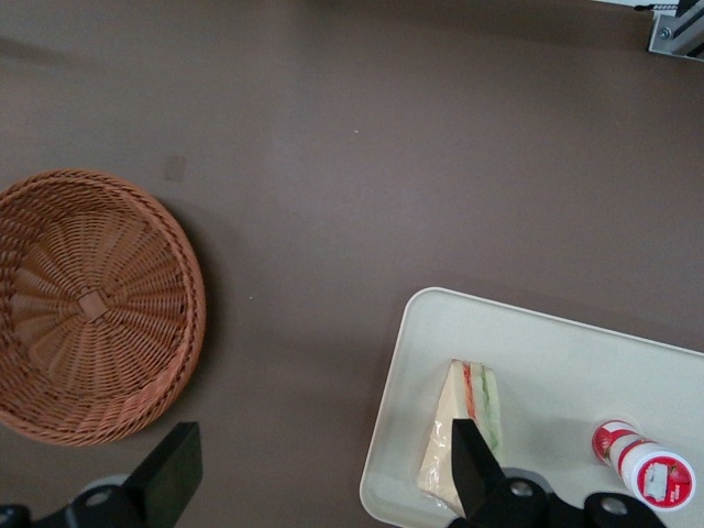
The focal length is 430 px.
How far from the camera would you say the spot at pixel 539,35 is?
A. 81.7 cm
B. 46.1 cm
B.

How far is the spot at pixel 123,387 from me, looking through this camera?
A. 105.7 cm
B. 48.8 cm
B.

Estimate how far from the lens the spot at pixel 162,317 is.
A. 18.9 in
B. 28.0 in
A.

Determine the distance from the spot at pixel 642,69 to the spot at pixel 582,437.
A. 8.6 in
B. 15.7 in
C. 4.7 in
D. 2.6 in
B.

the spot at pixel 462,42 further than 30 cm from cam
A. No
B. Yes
B.

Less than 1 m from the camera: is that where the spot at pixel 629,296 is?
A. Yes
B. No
A.

